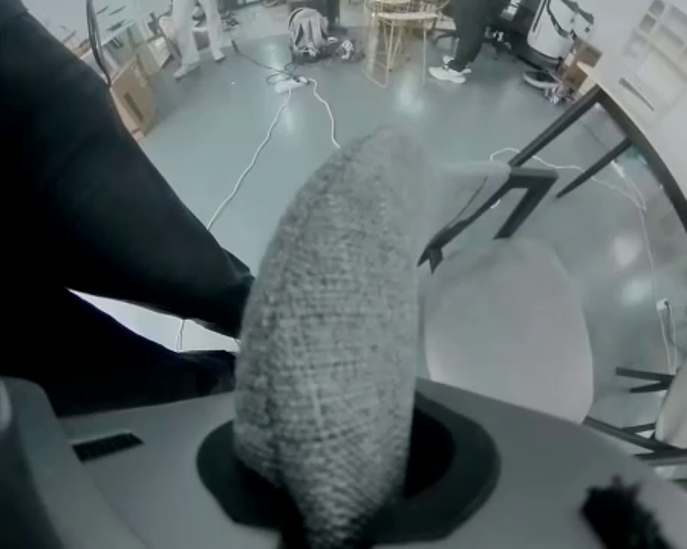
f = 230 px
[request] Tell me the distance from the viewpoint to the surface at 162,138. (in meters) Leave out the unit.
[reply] 1.24
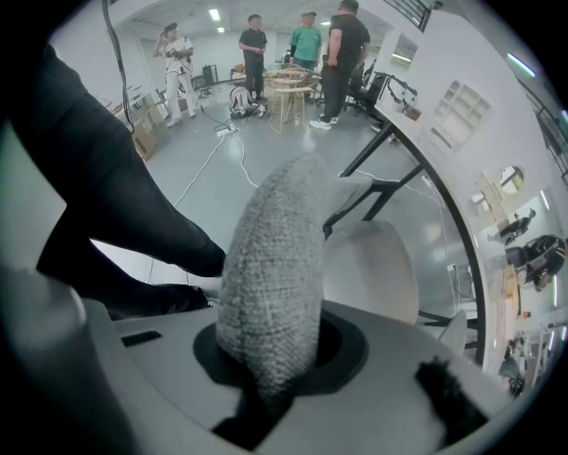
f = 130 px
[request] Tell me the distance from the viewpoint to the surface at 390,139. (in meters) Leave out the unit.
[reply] 1.76
